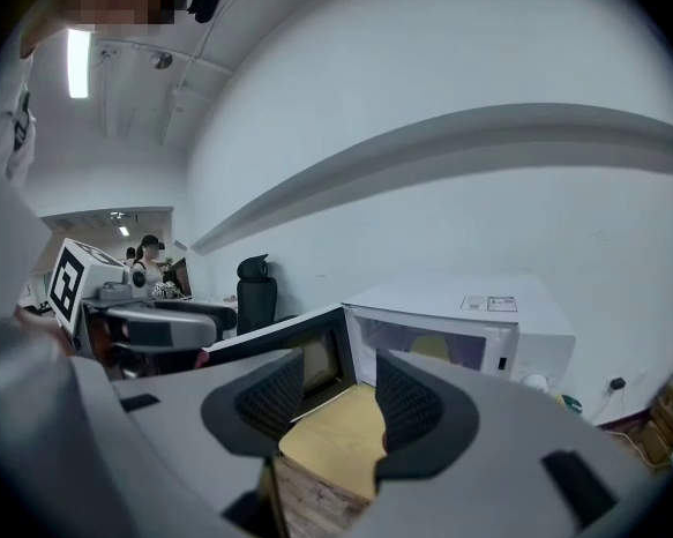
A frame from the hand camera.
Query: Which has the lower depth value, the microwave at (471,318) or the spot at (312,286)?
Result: I'd say the microwave at (471,318).
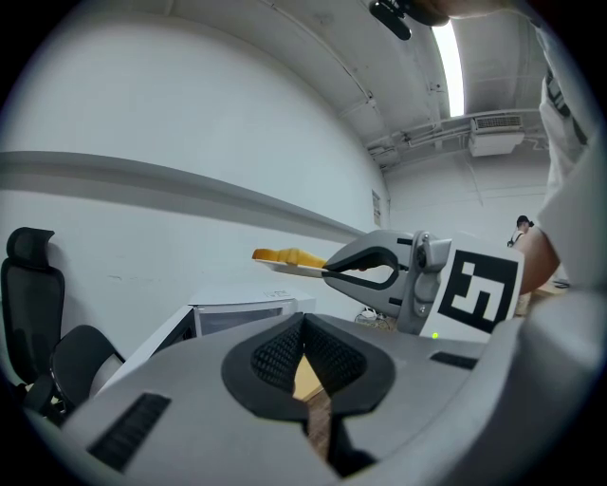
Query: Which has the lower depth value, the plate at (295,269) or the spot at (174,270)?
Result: I'd say the plate at (295,269).
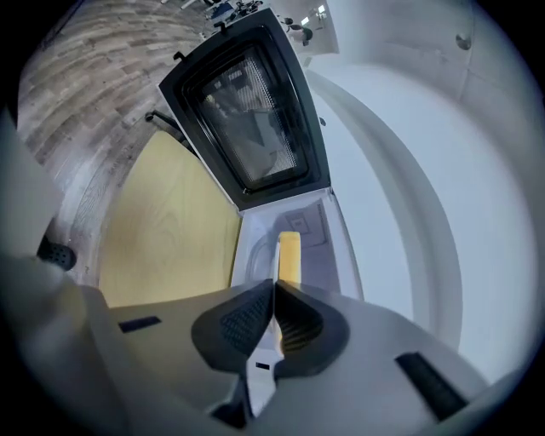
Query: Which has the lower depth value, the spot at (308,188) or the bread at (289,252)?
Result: I'd say the bread at (289,252).
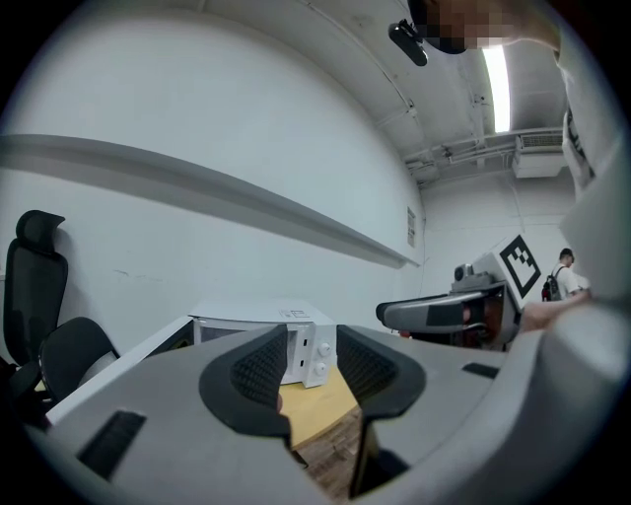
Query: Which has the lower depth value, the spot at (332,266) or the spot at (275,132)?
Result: I'd say the spot at (275,132).
